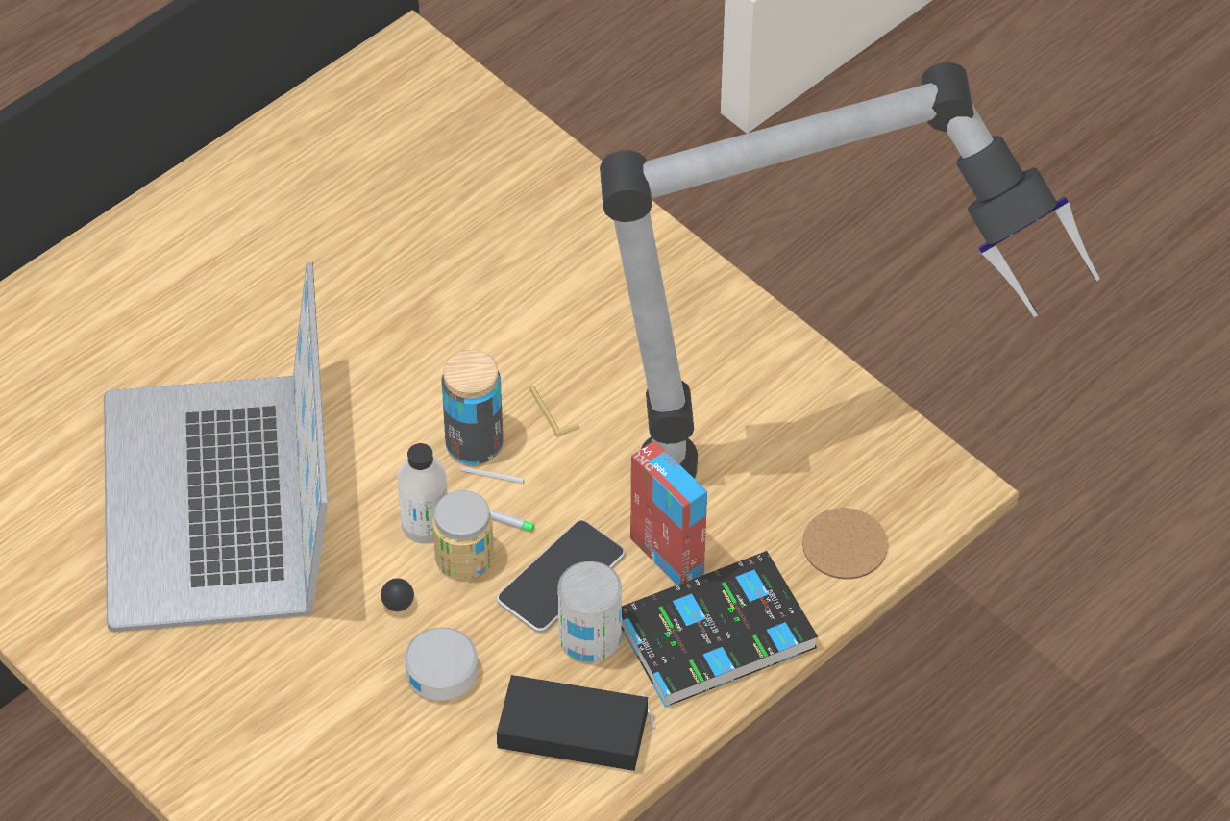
camera to the box at <668, 513> distance pls
A) 1.7 meters
B) 6.1 meters
C) 2.6 meters
D) 4.0 meters
D)
depth of the bottle at <420, 492>
A) 4.0 meters
B) 2.3 meters
A)
Measure how far the bottle at <420, 492> and the phone at <547, 571> are from each other.
A) 0.8 meters
B) 0.2 meters
C) 0.4 meters
B)
Need depth of the phone at <547, 571> from the camera.
A) 4.0 meters
B) 2.2 meters
A)
How far from the camera would you say the spot at pixel <1010, 204> is?
A) 3.9 meters
B) 2.2 meters
C) 12.4 meters
D) 6.9 meters
A)
Compute the norm of the vector from the spot at pixel <286, 586> to the can at <590, 611>.
A) 1.4 meters
B) 0.7 meters
C) 0.4 meters
C)
Tell me the distance from the camera to the spot at pixel <262, 592>.
A) 1.0 meters
B) 4.0 meters
C) 2.0 meters
B)
distance from camera to the can at <590, 611>?
A) 6.4 meters
B) 10.6 meters
C) 3.9 meters
D) 17.5 meters
C)
